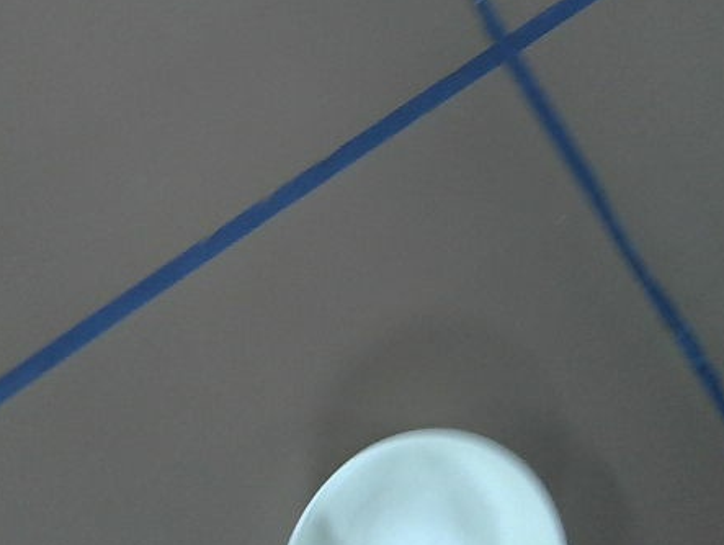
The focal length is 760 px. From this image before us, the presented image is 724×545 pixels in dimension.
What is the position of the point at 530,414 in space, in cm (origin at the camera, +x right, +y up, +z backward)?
(7.9, -6.7, -36.1)

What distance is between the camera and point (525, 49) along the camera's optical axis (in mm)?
364

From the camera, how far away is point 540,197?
36.4 centimetres

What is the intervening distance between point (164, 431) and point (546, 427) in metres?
0.176

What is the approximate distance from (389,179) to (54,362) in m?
0.171

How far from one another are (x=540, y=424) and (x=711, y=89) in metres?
0.186

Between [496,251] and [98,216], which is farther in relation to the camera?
[496,251]

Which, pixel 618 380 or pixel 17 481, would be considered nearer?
pixel 17 481

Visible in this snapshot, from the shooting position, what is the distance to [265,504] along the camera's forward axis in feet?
1.137

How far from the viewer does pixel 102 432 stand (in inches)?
13.30

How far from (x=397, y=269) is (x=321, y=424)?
0.260 feet

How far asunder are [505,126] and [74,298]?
0.702ft

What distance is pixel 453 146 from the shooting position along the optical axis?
0.359 meters

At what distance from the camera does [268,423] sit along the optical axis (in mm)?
347

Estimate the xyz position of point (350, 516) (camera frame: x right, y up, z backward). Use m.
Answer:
(-0.005, -0.110, -0.348)

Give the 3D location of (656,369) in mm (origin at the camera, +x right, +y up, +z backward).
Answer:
(142, -46, -369)

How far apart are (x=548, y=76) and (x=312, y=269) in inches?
5.79

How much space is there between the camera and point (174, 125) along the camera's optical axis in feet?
1.125

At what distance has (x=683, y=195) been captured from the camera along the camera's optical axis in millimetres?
373

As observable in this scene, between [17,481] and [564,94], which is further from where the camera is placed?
[564,94]

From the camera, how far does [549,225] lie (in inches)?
14.33
